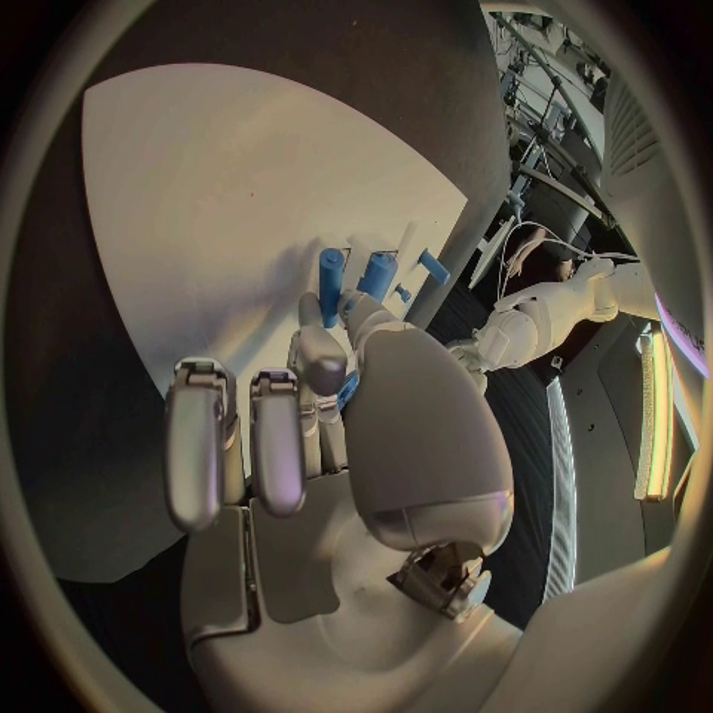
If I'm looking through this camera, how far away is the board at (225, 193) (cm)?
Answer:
Estimated at 6.3 cm.
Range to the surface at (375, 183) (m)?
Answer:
The surface at (375, 183) sits about 0.119 m away.
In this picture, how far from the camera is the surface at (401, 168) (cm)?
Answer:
I'd estimate 12.5 cm.
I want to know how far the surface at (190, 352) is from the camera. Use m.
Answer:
About 0.094 m from the camera.
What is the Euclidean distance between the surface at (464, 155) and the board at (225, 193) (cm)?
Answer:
About 25.6 cm, straight-line.
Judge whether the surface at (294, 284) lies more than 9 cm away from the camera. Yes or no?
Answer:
Yes.
